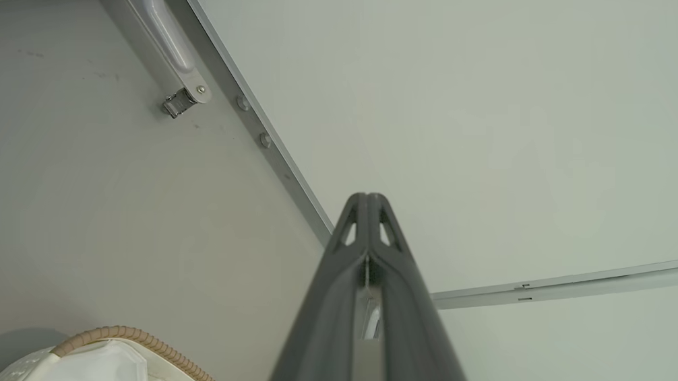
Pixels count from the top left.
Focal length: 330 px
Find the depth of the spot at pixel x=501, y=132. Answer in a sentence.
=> The depth of the spot at pixel x=501, y=132 is 60.2 centimetres.
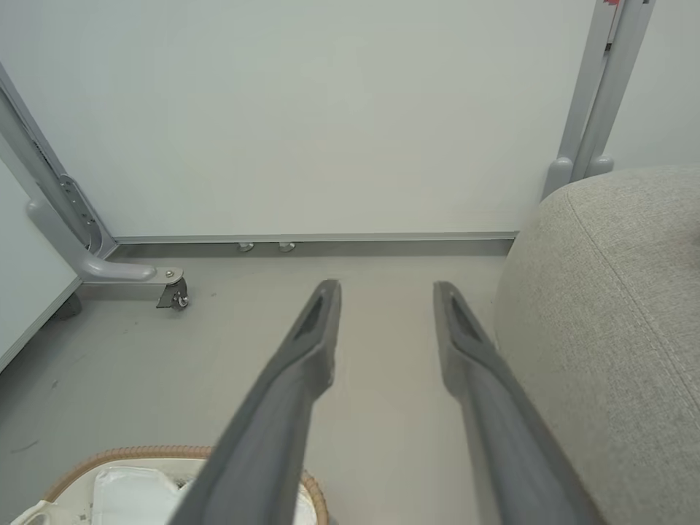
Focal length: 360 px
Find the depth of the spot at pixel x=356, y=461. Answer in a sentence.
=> The depth of the spot at pixel x=356, y=461 is 49.3 centimetres.
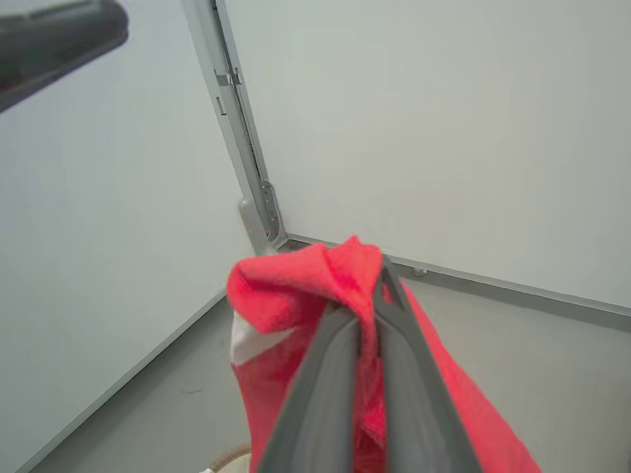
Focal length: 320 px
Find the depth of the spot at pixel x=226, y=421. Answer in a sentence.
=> The depth of the spot at pixel x=226, y=421 is 59.9 centimetres.
